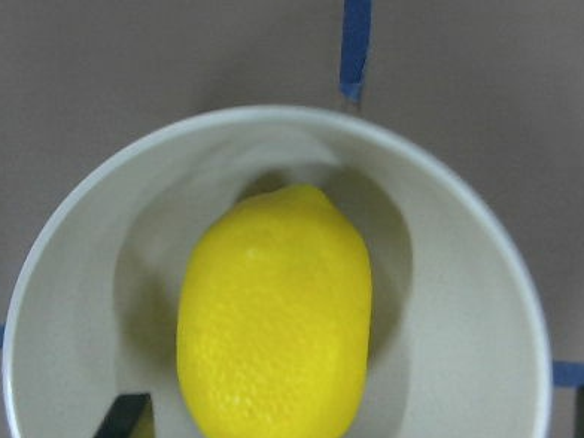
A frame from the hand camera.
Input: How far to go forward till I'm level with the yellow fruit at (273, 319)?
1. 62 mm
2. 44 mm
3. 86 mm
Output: 2
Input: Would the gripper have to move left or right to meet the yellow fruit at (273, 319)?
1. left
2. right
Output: 1
